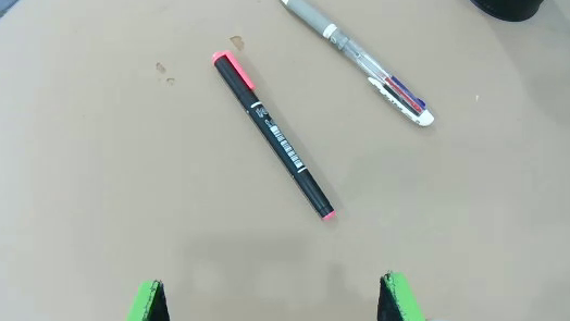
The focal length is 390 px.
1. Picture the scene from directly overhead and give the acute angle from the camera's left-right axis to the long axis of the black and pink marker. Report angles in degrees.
approximately 56°
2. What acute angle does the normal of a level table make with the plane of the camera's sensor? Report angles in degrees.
approximately 79°
